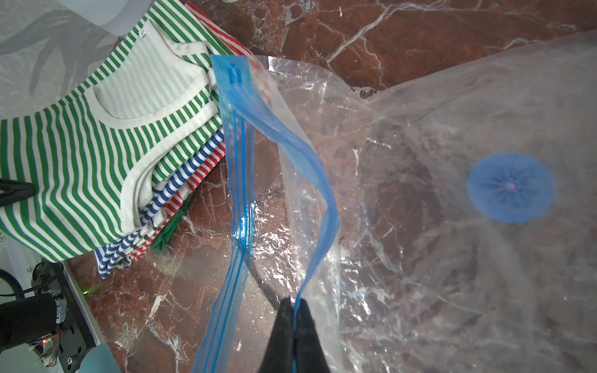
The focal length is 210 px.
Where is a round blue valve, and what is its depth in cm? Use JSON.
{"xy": [511, 188], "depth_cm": 17.0}
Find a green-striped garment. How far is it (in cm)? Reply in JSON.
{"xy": [98, 146], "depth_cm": 25.1}
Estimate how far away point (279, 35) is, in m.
0.28
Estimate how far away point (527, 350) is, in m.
0.16
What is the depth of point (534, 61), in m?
0.18
